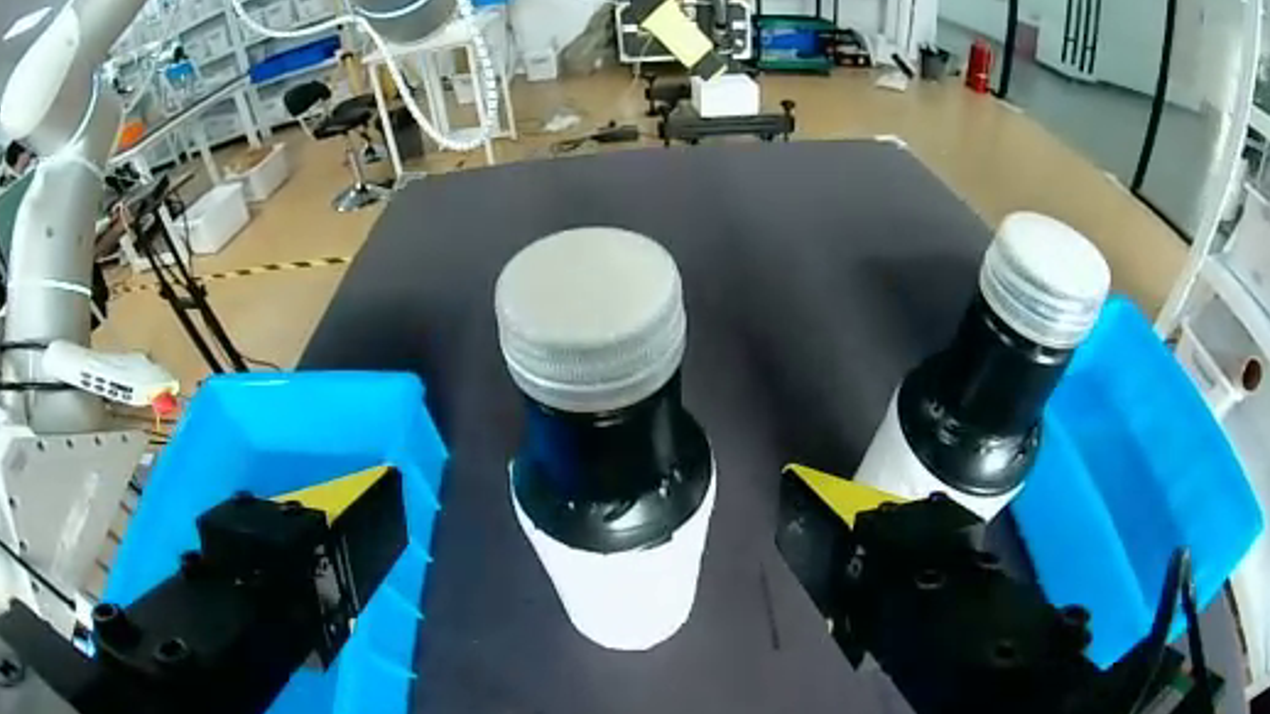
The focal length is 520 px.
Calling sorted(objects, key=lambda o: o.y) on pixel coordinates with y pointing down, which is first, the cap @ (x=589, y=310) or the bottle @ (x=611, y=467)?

the cap

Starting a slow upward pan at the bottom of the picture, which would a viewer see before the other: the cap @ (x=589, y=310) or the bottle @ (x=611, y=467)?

the bottle

